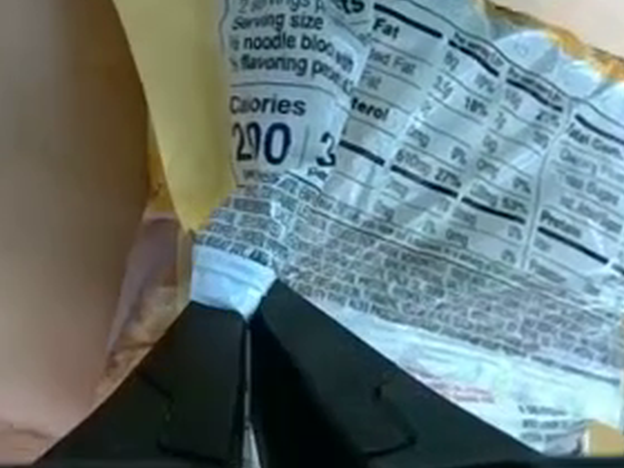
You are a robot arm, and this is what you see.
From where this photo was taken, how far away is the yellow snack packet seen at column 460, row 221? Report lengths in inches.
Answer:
approx. 5.2 inches
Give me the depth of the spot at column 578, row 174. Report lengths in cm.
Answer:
approx. 14.3 centimetres
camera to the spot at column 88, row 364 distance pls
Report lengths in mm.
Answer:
approx. 133 millimetres
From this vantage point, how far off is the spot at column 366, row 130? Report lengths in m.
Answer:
approx. 0.119 metres
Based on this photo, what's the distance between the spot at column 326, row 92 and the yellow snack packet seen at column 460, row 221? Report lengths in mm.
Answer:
approx. 39 millimetres
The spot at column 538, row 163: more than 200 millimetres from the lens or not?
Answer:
nope
